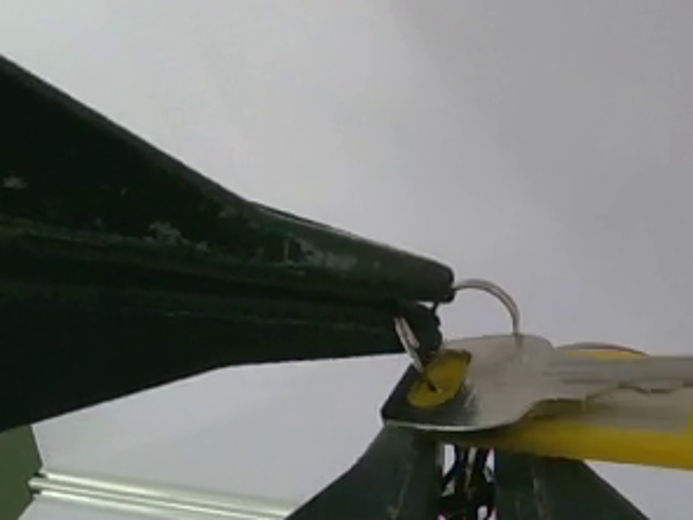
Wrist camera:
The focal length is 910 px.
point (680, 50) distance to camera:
67.2 cm.
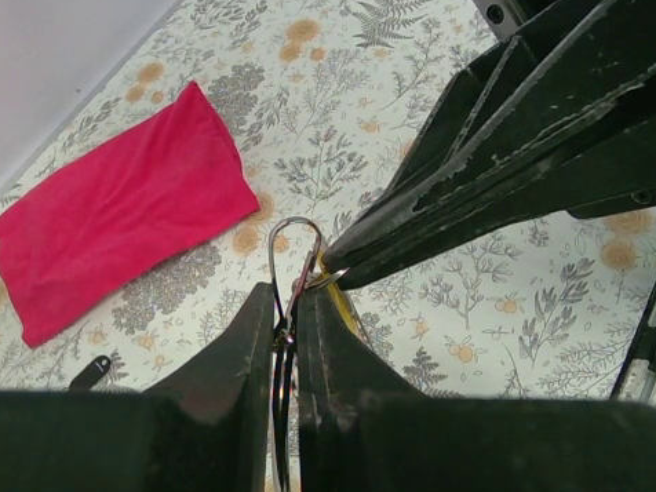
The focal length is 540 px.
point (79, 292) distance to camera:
54.8 cm.
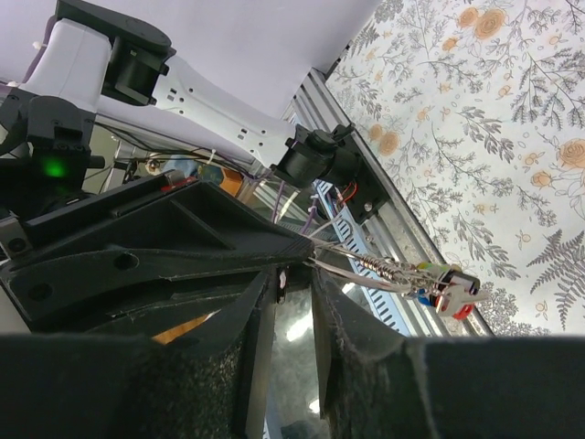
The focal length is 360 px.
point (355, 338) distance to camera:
7.1 cm.
